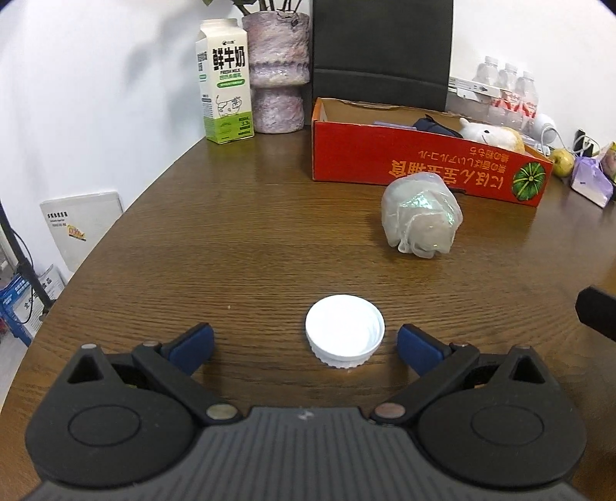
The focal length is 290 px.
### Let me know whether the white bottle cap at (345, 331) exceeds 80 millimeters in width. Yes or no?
no

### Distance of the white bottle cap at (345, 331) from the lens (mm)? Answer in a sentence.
The white bottle cap at (345, 331) has a depth from the camera of 143 millimeters.

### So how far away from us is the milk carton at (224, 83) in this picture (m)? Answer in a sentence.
The distance between the lens and the milk carton at (224, 83) is 0.408 meters.

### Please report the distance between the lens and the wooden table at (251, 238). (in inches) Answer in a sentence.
Relative to the camera, the wooden table at (251, 238) sits at a depth of 9.4 inches.

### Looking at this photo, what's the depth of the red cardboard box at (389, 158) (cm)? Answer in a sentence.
The red cardboard box at (389, 158) is at a depth of 29.9 centimeters.

